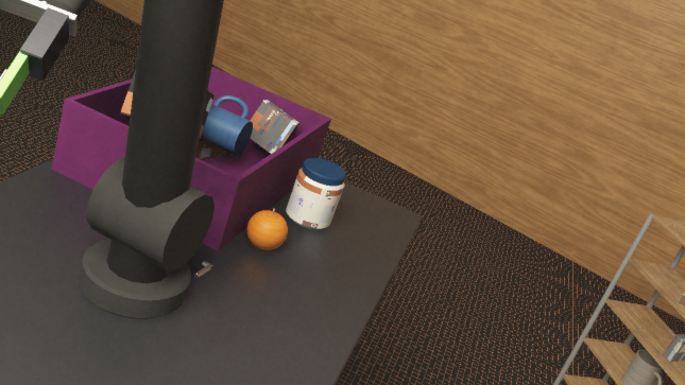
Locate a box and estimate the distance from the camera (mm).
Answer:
(272,126), 1382 mm

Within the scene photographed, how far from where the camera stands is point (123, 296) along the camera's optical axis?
2.866ft

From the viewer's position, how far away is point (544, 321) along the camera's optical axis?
2763 millimetres

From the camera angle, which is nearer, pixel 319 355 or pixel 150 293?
pixel 150 293

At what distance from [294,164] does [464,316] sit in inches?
58.89

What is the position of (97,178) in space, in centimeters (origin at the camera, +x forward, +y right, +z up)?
(111.6, -37.3, 2.1)

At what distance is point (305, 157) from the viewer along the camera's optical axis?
4.385 feet

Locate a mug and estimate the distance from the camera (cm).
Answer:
(227, 126), 126.9 cm

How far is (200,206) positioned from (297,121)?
55.8 centimetres

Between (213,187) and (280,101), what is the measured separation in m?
0.398

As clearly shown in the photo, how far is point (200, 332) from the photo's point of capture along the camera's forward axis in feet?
2.992

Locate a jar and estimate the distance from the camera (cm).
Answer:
(315, 193), 120.7 cm

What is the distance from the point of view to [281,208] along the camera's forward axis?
1.274m

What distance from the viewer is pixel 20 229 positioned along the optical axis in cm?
97.6

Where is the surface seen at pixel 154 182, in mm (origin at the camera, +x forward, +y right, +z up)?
(830, -213, 11)

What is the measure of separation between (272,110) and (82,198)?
0.416 meters

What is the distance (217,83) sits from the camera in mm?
1440

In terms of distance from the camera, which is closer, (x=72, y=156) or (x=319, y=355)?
(x=319, y=355)

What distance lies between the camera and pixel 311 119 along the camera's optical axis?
1401 mm

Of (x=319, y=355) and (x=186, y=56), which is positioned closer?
(x=186, y=56)
